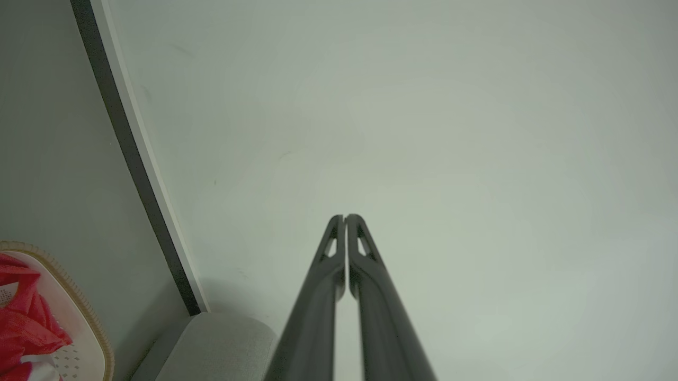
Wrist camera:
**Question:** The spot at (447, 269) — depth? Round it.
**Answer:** Approx. 0.71 m

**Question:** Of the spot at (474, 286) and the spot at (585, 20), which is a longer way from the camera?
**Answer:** The spot at (474, 286)

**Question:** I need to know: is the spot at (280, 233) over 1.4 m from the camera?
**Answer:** No

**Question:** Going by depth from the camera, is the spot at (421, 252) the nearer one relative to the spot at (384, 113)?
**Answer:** No

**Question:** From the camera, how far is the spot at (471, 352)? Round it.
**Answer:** Approx. 0.88 m

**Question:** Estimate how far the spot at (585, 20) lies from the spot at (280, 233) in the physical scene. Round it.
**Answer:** Approx. 0.76 m

